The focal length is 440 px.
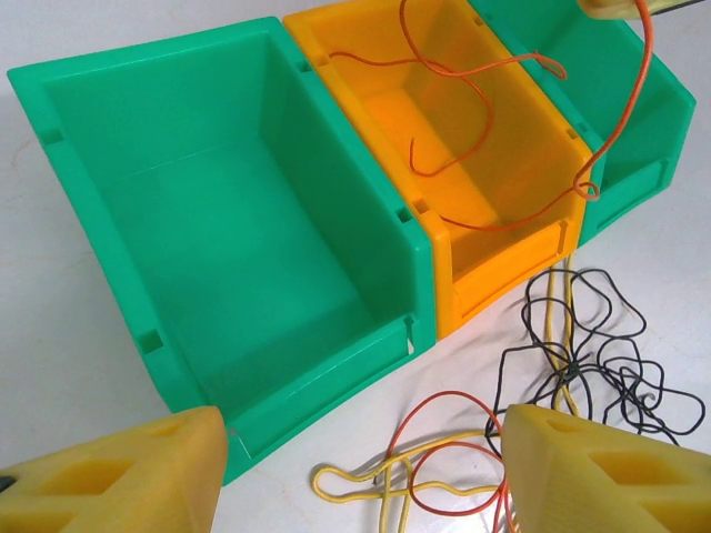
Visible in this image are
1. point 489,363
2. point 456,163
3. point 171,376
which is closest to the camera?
point 171,376

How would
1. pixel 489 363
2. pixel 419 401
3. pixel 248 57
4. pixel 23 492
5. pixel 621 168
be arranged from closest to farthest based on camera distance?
pixel 23 492, pixel 248 57, pixel 419 401, pixel 489 363, pixel 621 168

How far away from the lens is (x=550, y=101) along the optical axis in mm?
248

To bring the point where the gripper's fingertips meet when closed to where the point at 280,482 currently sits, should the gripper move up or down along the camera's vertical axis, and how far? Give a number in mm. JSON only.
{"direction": "down", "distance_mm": 70}

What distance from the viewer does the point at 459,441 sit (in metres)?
0.240

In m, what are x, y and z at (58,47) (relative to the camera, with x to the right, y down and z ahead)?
(-0.182, -0.134, 0.265)

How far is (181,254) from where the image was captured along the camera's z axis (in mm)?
236

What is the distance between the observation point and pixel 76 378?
203 mm

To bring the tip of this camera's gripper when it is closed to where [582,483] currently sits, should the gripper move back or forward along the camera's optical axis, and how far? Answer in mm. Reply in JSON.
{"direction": "back", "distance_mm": 32}

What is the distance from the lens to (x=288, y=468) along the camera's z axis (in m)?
0.214

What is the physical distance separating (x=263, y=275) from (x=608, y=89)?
0.288 metres

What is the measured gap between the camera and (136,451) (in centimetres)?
7.2

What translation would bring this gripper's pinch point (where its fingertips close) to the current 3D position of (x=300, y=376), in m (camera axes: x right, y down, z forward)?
(-0.025, 0.013, 0.094)

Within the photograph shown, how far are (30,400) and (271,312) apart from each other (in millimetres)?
115

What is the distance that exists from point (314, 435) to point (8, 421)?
0.137 metres

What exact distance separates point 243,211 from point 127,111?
0.078 m

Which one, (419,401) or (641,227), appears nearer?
(419,401)

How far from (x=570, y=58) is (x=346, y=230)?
0.809 feet

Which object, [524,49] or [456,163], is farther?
[456,163]

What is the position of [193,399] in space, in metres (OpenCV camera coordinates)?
(-0.056, 0.046, 0.149)

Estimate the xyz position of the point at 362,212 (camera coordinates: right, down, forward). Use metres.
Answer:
(0.003, -0.025, 0.208)

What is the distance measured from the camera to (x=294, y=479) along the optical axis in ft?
0.698

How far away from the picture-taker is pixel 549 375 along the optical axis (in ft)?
0.892

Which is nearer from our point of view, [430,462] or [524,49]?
[430,462]

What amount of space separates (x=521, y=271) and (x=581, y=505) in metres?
0.202

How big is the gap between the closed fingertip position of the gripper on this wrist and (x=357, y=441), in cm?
14.5

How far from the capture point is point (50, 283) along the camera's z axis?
215 mm
